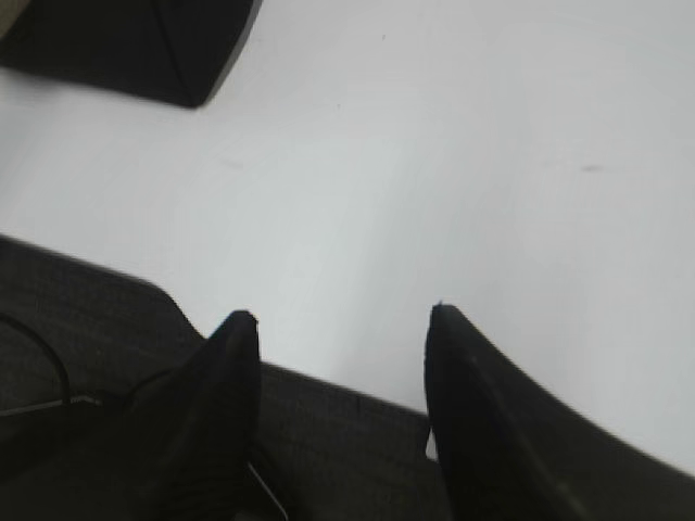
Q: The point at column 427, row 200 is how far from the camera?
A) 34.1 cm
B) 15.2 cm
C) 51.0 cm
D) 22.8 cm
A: A)
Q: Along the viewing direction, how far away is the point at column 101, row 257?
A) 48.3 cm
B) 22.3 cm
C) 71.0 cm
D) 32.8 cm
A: D)
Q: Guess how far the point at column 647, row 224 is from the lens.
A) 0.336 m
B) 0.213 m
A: A)
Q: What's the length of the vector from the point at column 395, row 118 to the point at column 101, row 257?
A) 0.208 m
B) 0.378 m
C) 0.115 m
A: A)
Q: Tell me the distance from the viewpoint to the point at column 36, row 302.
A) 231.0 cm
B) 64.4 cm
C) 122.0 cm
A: C)
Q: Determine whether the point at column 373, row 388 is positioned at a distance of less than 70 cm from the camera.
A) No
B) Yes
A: B)
